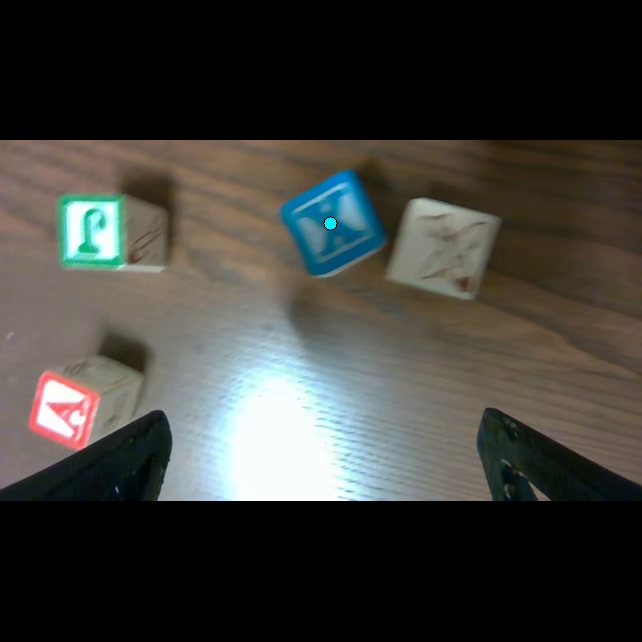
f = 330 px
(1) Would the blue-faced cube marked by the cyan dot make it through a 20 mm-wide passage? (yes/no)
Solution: no
